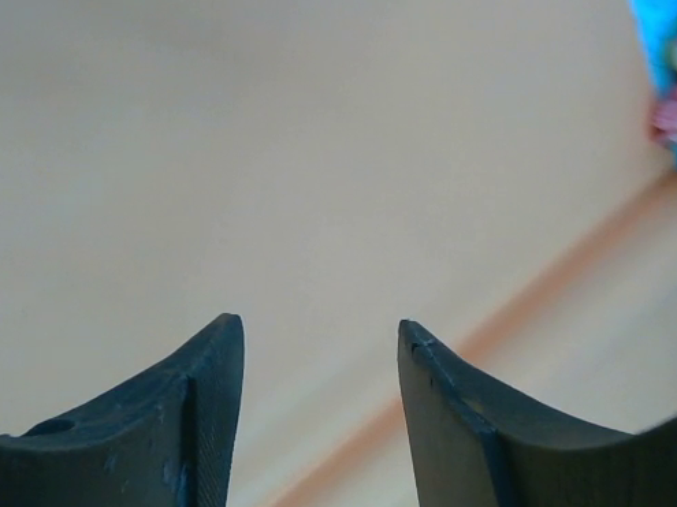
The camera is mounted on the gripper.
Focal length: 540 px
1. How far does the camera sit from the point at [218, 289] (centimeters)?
24.7 centimeters
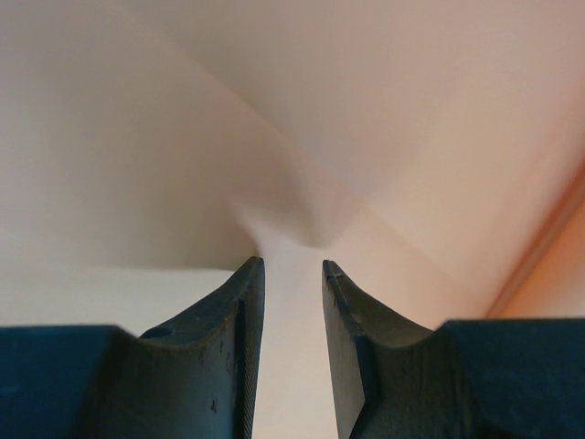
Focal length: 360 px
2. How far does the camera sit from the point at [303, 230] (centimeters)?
15.1 centimeters
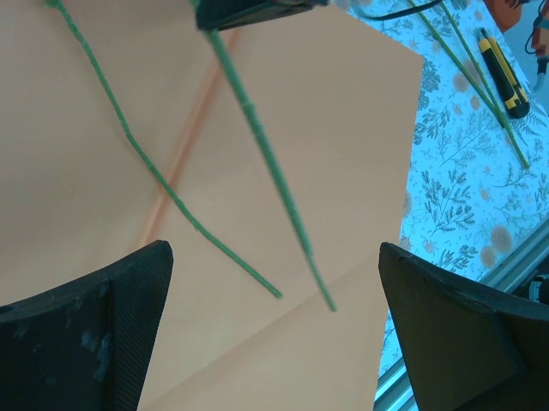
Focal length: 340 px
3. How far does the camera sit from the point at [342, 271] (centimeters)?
37.6 centimeters
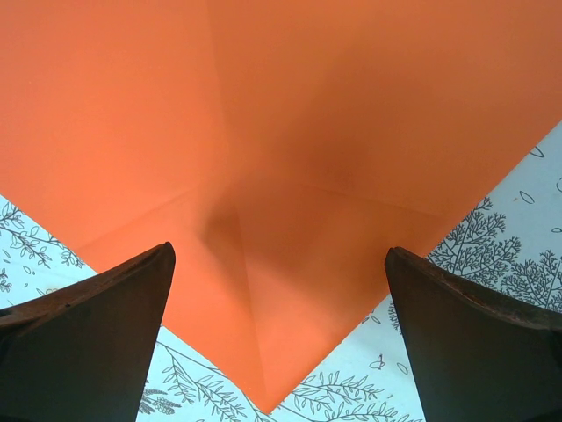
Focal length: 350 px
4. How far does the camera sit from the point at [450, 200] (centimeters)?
14.9 centimeters
